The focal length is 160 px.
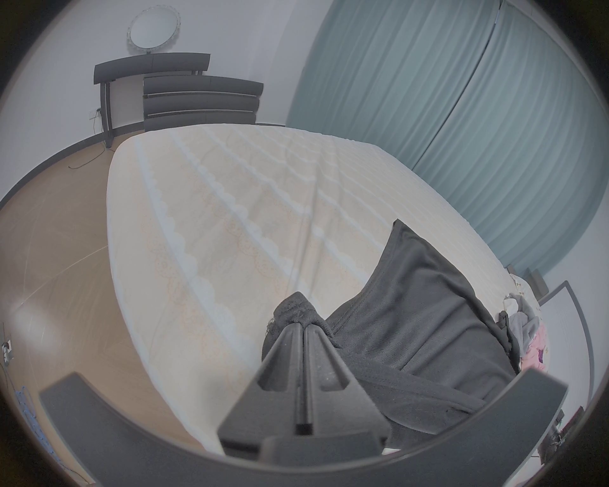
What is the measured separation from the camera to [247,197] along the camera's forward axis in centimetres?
20.5

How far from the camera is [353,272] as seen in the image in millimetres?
188

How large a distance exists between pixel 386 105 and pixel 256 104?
137.6cm

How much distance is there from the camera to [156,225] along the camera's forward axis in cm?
13.5

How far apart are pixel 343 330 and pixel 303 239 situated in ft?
0.342

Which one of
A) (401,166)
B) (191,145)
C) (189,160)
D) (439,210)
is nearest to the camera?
(189,160)

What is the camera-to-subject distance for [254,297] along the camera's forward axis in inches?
5.15

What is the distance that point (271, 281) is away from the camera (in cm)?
14.6

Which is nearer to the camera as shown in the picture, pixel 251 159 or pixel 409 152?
pixel 251 159

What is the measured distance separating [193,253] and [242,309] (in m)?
0.070

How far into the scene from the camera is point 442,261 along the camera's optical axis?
0.253 m

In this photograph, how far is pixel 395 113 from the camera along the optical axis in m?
1.100

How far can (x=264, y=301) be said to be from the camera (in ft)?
0.434

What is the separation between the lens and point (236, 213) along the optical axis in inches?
7.10

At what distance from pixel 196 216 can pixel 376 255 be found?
233 mm

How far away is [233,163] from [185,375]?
284 mm

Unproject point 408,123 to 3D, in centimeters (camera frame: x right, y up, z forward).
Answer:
(90.0, 103.2, 107.4)

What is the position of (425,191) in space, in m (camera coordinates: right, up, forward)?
(0.616, 0.262, 0.698)

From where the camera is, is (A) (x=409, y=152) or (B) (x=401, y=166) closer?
(B) (x=401, y=166)

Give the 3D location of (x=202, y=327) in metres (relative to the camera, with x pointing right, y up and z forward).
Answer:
(-0.075, -0.063, 0.102)

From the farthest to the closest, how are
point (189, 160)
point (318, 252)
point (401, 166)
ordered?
1. point (401, 166)
2. point (189, 160)
3. point (318, 252)

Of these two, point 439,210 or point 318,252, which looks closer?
point 318,252
